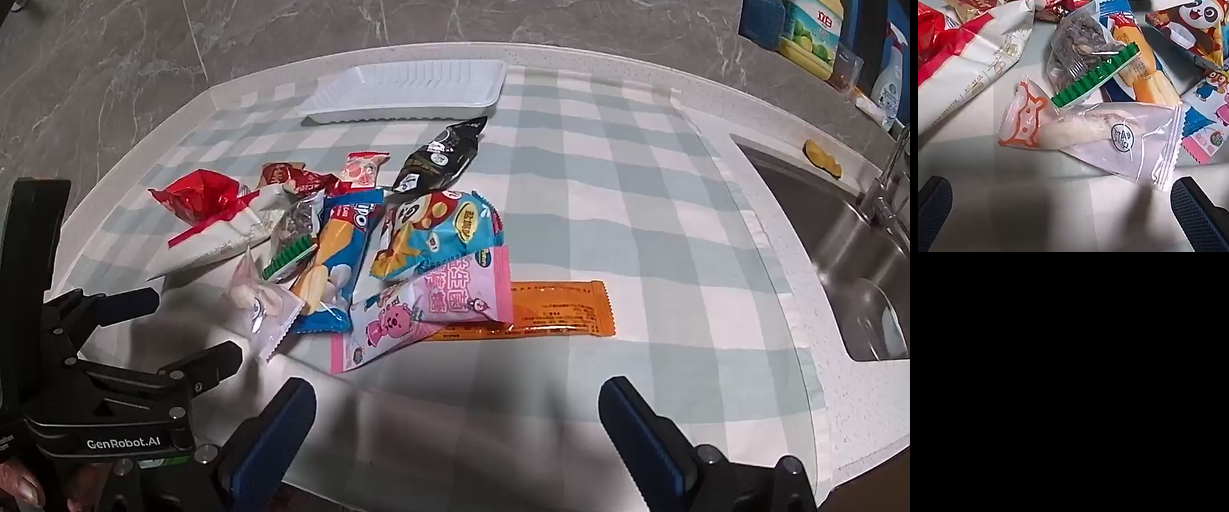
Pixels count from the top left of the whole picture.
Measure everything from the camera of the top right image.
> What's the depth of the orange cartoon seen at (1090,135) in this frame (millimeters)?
Roughly 146 millimeters.
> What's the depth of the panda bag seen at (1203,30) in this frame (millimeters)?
Roughly 168 millimeters.
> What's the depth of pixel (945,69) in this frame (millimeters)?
Roughly 156 millimeters.
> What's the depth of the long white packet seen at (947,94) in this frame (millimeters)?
Roughly 157 millimeters.
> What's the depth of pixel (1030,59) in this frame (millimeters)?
Roughly 199 millimeters.
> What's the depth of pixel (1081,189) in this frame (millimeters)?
Roughly 153 millimeters.
